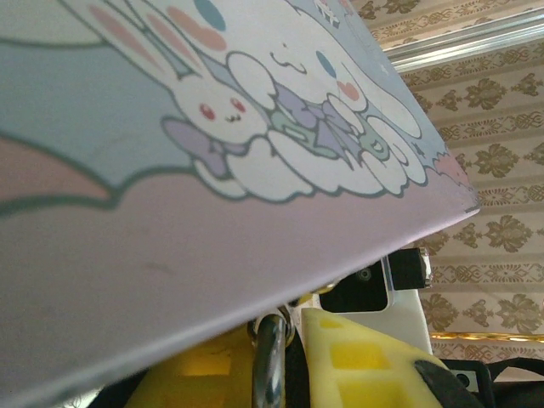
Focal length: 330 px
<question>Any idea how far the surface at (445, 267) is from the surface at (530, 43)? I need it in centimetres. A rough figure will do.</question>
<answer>47 centimeters.</answer>
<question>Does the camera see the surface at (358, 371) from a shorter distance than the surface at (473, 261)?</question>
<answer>Yes.</answer>
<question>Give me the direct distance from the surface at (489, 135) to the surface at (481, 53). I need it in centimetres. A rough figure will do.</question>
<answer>18 centimeters.</answer>
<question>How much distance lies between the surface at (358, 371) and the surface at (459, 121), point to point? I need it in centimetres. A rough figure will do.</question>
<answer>73 centimeters.</answer>
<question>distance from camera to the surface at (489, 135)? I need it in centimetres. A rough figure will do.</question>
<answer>64 centimeters.</answer>
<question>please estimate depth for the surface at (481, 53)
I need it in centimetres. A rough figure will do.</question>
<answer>68 centimeters.</answer>
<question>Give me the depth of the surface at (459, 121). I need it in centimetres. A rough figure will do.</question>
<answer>67 centimeters.</answer>
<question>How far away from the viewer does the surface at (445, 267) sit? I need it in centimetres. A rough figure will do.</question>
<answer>63 centimeters.</answer>
